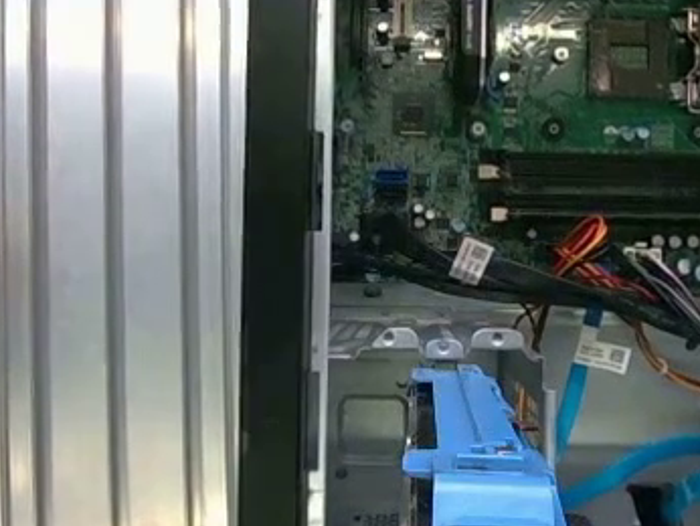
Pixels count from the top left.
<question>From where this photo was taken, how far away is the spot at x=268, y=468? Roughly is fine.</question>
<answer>25 cm</answer>
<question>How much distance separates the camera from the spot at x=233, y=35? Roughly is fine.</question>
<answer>43 cm</answer>
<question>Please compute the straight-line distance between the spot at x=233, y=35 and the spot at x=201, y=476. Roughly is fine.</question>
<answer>23 cm</answer>
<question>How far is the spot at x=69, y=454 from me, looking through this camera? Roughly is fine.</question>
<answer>44 cm</answer>
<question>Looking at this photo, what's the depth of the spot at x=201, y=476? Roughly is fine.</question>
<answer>43 cm</answer>
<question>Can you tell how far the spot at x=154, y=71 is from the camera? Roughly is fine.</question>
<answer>43 cm</answer>
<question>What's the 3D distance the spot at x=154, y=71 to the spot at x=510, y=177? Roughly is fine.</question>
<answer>20 cm</answer>
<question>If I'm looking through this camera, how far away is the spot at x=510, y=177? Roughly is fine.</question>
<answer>39 cm</answer>
